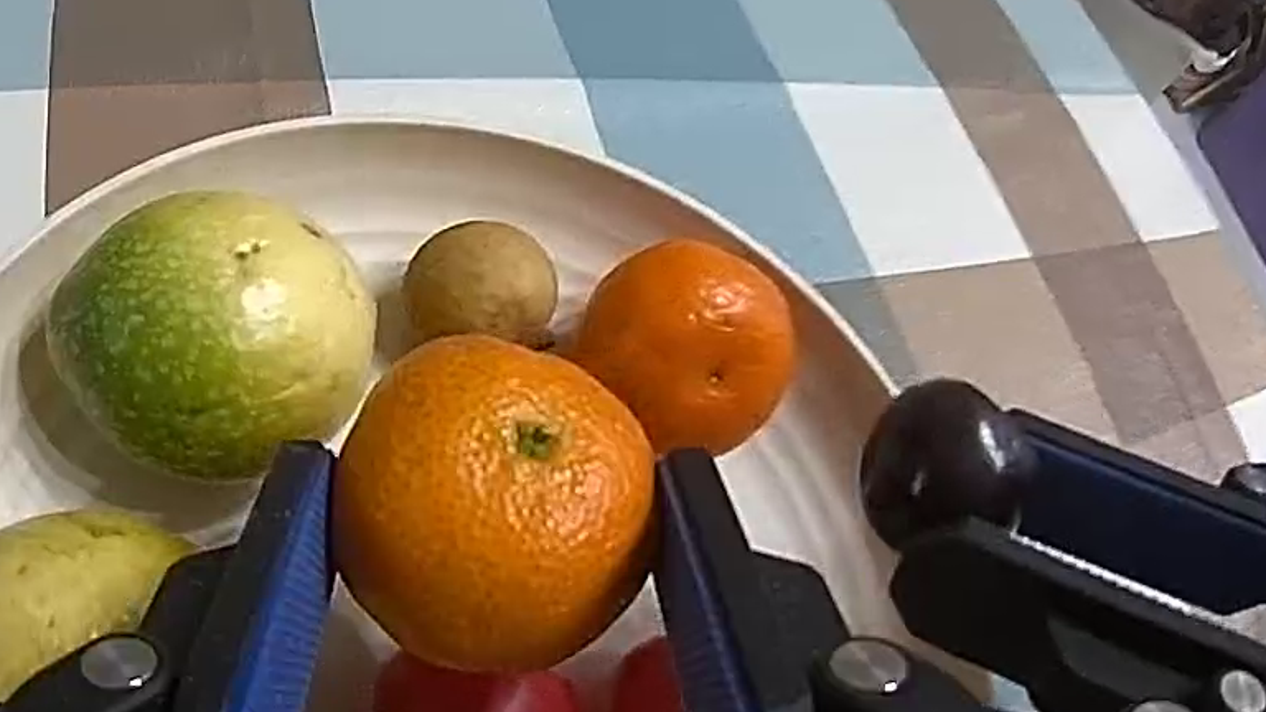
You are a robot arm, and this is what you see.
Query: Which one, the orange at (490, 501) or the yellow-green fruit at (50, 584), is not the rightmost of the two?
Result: the yellow-green fruit
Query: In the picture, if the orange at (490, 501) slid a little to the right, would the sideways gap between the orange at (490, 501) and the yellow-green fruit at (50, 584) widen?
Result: yes
